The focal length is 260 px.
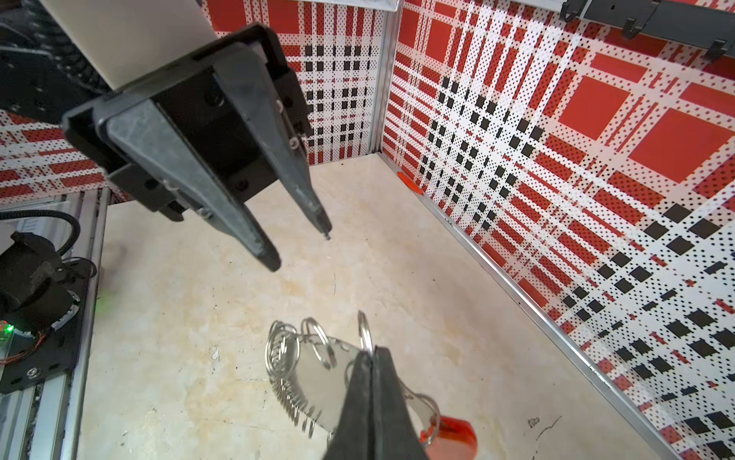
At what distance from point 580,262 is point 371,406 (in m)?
0.581

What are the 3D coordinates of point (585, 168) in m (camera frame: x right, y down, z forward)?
(0.366, -0.090, 0.442)

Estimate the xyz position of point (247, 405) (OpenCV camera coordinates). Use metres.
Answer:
(-0.177, 0.240, 0.366)

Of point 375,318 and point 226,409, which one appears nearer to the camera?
point 226,409

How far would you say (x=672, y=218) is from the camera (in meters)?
0.368

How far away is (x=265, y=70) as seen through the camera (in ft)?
0.392

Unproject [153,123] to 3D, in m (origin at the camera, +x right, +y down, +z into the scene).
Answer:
(-0.088, -0.038, 0.103)

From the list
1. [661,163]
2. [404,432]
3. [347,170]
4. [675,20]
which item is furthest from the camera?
[347,170]

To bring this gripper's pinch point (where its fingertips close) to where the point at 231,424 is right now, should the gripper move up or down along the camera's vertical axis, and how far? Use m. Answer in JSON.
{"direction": "down", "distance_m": 0.203}

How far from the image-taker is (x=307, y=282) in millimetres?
512

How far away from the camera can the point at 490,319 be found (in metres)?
0.514

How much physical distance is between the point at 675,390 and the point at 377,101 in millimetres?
880

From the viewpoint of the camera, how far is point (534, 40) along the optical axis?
451 millimetres

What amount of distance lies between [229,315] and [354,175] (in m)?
0.479

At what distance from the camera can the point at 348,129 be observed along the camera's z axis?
2.793 feet

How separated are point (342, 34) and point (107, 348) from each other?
2.509 feet

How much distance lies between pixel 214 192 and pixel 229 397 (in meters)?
0.394

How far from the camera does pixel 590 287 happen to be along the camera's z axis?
49.0cm

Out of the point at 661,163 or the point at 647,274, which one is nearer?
the point at 661,163

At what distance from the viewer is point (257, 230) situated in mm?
94

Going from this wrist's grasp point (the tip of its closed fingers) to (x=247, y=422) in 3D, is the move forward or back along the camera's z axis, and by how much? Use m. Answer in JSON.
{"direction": "forward", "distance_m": 0.260}

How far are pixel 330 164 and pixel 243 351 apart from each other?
537 millimetres

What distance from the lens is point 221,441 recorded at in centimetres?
33.7

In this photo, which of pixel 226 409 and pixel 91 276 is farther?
pixel 91 276

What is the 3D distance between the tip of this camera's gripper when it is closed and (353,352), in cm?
10.7

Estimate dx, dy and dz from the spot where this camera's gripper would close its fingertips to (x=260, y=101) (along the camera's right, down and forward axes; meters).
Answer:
(-0.047, -0.100, 0.017)

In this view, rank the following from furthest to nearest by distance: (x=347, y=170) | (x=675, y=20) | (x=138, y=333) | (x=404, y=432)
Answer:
1. (x=347, y=170)
2. (x=138, y=333)
3. (x=675, y=20)
4. (x=404, y=432)
